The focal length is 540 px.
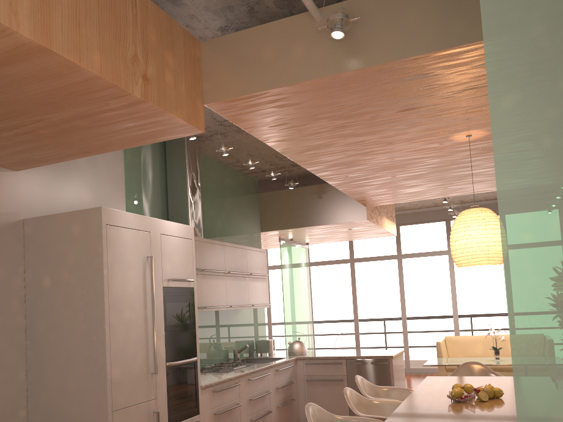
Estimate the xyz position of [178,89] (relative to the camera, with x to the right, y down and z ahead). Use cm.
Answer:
(-58, -68, 312)

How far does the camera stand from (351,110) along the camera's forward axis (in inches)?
143

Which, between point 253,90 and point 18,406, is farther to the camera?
point 18,406

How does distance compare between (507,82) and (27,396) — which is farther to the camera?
(27,396)

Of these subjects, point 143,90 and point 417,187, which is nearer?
point 143,90

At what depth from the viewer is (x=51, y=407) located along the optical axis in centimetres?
358

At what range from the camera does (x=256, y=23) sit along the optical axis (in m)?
3.69

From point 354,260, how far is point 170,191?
6825 mm

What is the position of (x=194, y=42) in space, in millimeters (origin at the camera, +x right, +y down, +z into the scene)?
(-529, -1011, 3365)

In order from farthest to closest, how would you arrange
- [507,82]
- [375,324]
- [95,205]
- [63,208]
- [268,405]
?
[375,324] → [268,405] → [95,205] → [63,208] → [507,82]

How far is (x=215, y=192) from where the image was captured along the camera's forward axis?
21.9 ft

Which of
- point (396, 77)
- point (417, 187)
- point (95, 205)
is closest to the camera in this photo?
point (396, 77)

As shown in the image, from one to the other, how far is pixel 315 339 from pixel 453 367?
3.59 m

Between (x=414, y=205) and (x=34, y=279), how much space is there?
845 centimetres

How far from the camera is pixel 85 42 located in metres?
2.43

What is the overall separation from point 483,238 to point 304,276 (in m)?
5.60

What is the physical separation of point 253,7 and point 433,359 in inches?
265

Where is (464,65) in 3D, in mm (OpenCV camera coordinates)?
(999, -788, 3069)

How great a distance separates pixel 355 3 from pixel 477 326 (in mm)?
8947

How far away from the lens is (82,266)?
3.64 m

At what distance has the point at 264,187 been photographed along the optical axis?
8488mm

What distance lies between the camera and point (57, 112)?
9.45 ft

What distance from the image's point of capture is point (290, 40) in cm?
321
